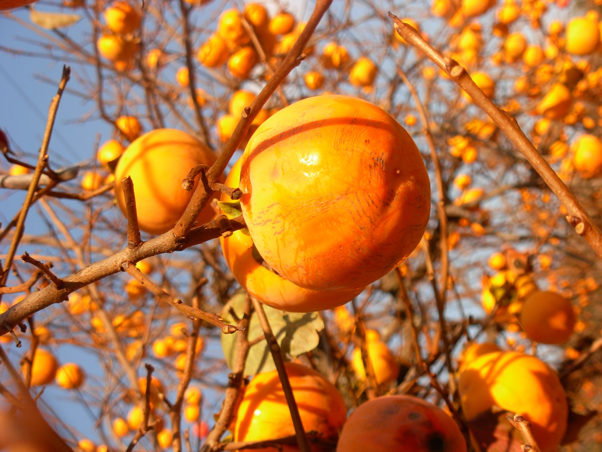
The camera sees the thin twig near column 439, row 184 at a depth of 37 centimetres.
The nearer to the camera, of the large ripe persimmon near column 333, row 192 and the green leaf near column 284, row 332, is the large ripe persimmon.
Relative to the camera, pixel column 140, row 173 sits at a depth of 30 centimetres.
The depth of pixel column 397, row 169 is 23 centimetres.
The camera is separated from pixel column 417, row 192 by 23 centimetres.
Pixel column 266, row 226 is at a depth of 23 centimetres.
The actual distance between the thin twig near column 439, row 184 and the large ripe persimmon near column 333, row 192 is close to 16 centimetres.
